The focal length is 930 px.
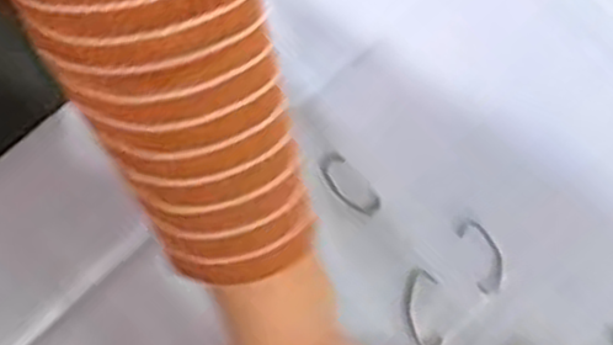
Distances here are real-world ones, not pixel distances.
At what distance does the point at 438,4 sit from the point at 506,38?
42 millimetres

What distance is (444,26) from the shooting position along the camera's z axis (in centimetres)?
53.0

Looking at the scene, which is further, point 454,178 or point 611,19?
point 611,19

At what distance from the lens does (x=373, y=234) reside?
1.568 feet

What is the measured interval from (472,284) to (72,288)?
0.20 meters

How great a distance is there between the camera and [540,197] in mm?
492

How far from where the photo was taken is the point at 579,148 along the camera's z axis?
0.51 m

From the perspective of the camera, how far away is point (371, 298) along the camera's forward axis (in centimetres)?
46.5

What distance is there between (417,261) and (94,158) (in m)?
0.18

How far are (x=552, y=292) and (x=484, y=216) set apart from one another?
0.165 feet

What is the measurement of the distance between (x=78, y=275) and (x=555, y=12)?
0.30m

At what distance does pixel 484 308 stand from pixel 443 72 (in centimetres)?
13.4

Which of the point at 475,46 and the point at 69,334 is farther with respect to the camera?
the point at 475,46

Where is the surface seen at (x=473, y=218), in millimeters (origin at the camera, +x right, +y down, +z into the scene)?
(85, 24, 482)

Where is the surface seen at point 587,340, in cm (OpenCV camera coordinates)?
(13.6, 8.2, 46.0)

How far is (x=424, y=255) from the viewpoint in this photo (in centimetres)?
47.4

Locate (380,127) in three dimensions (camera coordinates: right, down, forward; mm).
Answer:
(39, -24, 502)

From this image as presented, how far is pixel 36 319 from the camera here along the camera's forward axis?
459 millimetres

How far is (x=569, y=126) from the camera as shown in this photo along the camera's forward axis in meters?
0.51

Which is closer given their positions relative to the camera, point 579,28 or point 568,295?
point 568,295

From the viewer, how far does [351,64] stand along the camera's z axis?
51.7 centimetres
